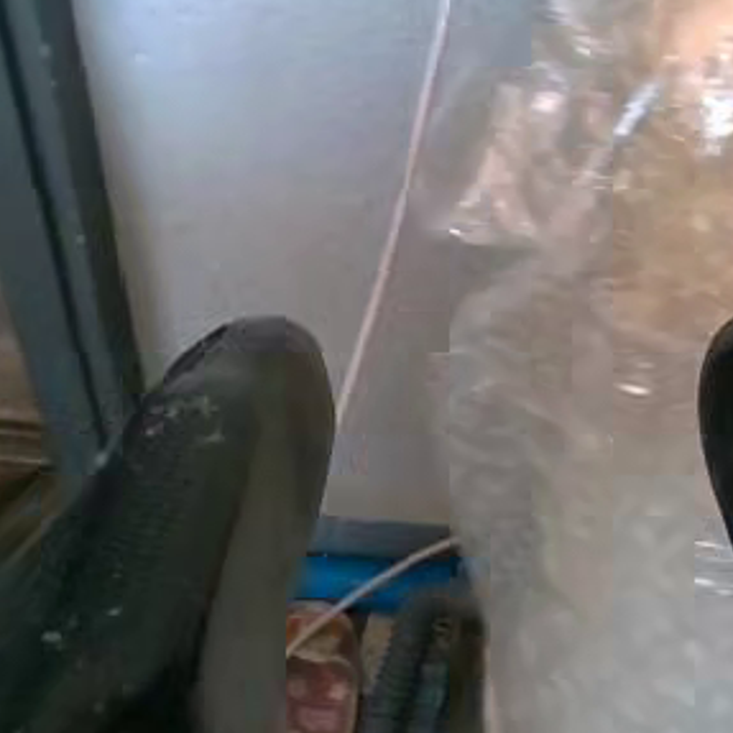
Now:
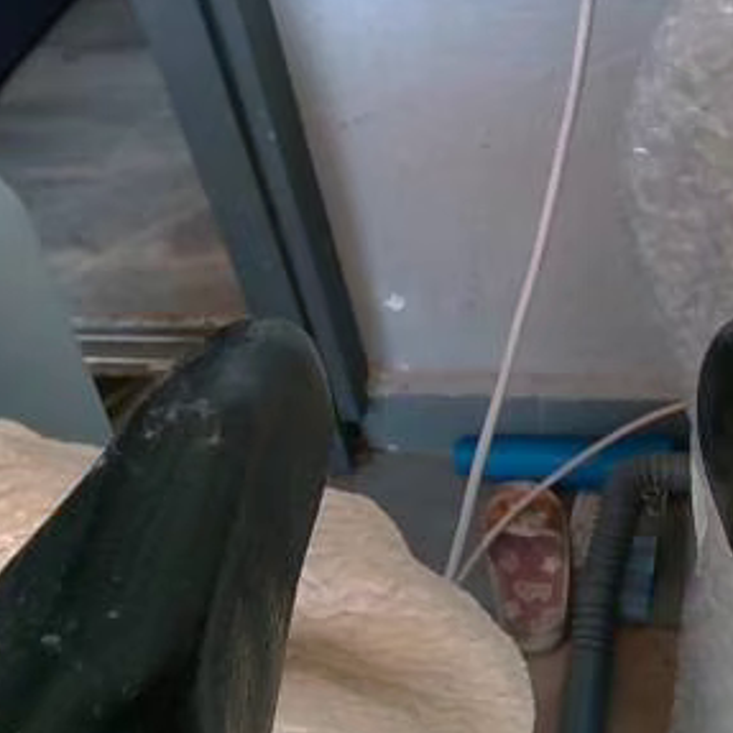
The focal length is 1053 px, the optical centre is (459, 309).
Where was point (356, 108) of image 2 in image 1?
[171, 215]
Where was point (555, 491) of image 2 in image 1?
[349, 614]
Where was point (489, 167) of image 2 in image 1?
[303, 285]
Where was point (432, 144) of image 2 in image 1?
[248, 258]
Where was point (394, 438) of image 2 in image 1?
hidden
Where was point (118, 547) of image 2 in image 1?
on the gripper
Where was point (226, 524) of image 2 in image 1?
on the gripper
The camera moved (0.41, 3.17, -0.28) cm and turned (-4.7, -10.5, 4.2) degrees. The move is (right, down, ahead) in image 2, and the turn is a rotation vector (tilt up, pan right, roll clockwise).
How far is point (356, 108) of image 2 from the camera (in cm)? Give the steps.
In image 1: (171, 215)
Lens distortion: small
Corrected for the turn = (171, 215) rotated by (4.7, 10.5, -4.2) degrees = (360, 145)
Shift in y = 145 - 108 = 37 px
Pixels from centre = 145 - 309 = -164 px
Depth = (focal length * move down - pixels from centre * move ahead) / shift = (1053 * 3.17 - (-164) * (-0.28)) / 37 = (3338.01 - 45.92) / 37 = 3292.09 / 37 = 89.0 cm
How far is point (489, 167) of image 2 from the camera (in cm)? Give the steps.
In image 1: (303, 285)
Lens distortion: small
Corrected for the turn = (303, 285) rotated by (4.7, 10.5, -4.2) degrees = (492, 203)
Shift in y = 203 - 167 = 36 px
Pixels from centre = 203 - 309 = -106 px
Depth = (focal length * move down - pixels from centre * move ahead) / shift = (1053 * 3.17 - (-106) * (-0.28)) / 36 = (3338.01 - 29.68) / 36 = 3308.33 / 36 = 91.9 cm
